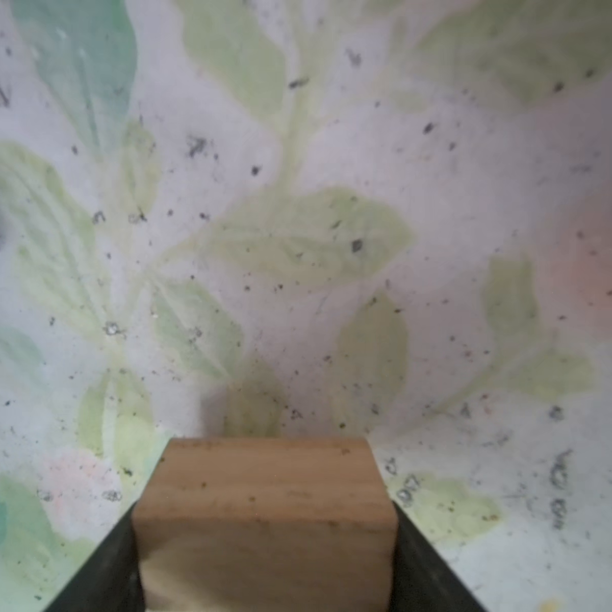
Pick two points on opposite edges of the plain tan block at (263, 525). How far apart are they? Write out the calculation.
Actual size ≈ 5.9 cm
Endpoints: (133, 525), (397, 525)
Size in pixels = 397 − 133 = 264 px
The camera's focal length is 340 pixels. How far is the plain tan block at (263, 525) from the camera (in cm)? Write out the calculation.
Depth = focal length × actual size ÷ size in pixels = 340 × 5.9 ÷ 264 = 7.6 cm
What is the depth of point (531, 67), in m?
0.09
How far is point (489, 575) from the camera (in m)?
0.13
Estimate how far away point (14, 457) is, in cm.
12.5
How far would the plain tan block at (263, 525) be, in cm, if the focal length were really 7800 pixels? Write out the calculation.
Depth = focal length × actual size ÷ size in pixels = 7800 × 5.9 ÷ 264 = 174.3 cm
